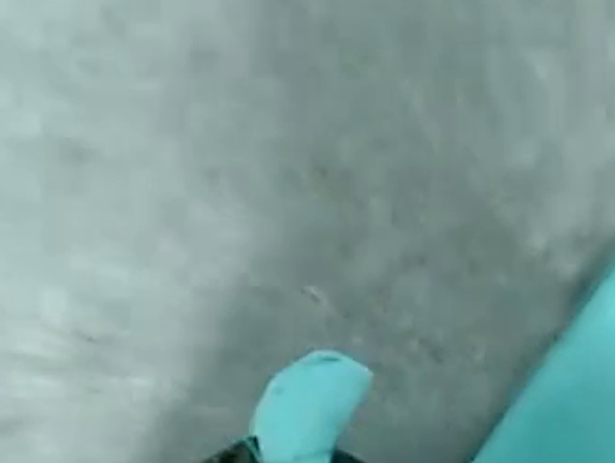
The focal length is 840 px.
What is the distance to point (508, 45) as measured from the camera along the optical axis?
191 mm

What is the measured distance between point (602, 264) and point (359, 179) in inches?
2.35

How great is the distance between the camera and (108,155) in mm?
199

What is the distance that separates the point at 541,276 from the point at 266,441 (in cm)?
9.3

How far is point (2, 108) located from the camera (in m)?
0.200

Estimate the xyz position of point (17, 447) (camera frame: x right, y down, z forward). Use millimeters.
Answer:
(-71, 53, 205)

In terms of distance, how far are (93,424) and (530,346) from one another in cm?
10.7

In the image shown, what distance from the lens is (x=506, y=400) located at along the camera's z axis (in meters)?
0.195

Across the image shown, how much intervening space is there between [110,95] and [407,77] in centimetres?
6.8

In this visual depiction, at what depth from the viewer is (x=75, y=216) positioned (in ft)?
0.658

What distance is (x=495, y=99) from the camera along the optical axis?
192 mm

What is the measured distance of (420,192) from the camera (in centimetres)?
19.4

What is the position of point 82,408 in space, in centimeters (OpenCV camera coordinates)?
(-5.5, 4.3, 20.3)

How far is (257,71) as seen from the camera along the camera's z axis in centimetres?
19.5

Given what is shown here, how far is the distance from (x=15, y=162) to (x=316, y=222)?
71 millimetres

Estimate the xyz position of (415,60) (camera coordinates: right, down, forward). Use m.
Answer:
(0.024, -0.038, 0.192)

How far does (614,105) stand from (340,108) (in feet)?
0.201

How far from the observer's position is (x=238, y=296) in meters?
0.199
